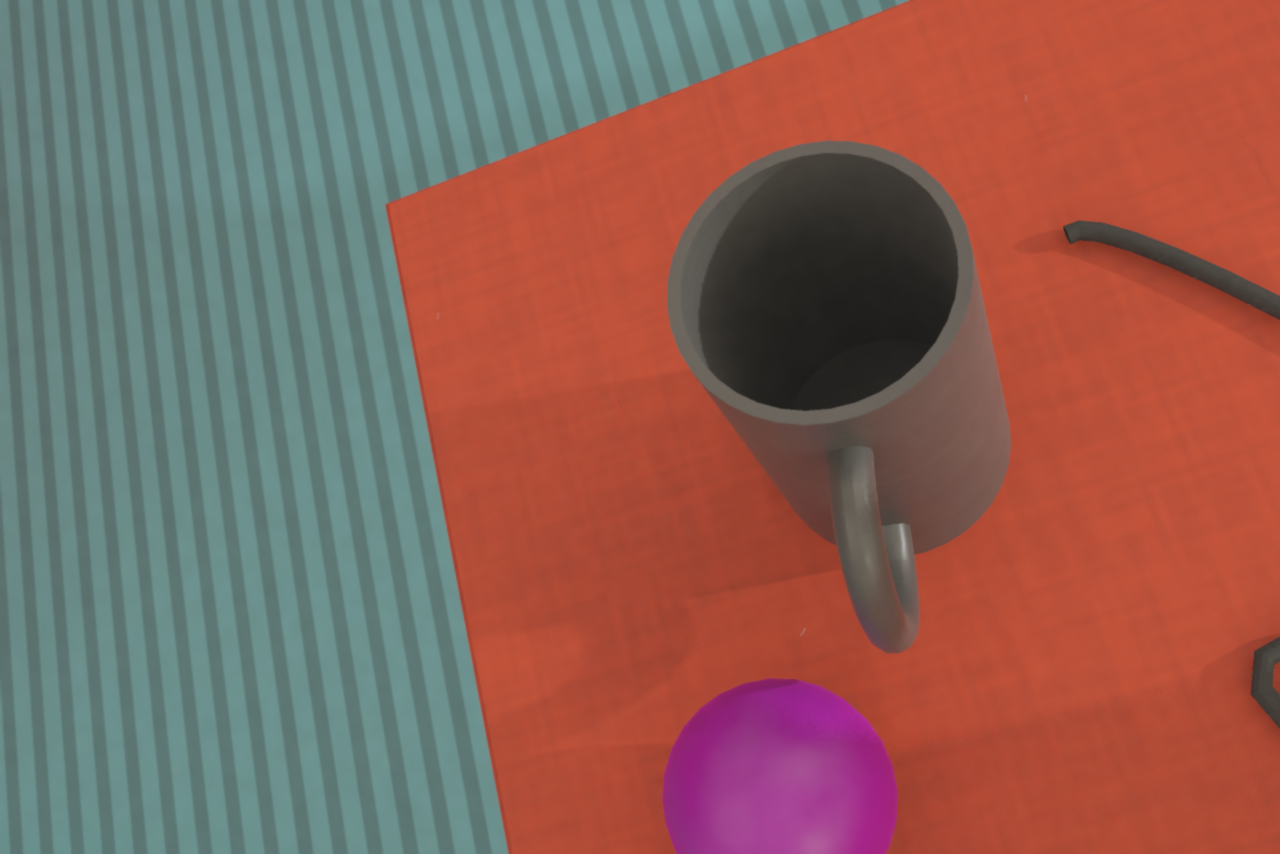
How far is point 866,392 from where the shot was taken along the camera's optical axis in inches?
16.21

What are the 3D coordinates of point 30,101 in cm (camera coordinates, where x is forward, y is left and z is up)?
(144.1, 59.6, 31.8)

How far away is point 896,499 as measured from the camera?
350 millimetres

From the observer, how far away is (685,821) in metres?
0.34

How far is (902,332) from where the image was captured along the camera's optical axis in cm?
40.8

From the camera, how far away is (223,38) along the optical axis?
4.568 feet

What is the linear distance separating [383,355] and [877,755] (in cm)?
92.7

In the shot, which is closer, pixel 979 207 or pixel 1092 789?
pixel 1092 789

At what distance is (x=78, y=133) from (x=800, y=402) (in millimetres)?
1182

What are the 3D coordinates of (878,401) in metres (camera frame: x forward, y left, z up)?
(0.296, -0.048, 0.005)

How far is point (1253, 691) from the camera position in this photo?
35.7 cm

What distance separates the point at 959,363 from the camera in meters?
0.31

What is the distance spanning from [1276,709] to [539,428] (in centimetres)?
21.5

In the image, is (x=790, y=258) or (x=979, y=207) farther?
(x=979, y=207)

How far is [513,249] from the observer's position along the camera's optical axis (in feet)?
1.53

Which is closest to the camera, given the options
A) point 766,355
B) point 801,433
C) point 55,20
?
point 801,433

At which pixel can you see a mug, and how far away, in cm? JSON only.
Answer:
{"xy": [837, 326], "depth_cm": 40.2}

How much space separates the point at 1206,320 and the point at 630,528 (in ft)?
0.55
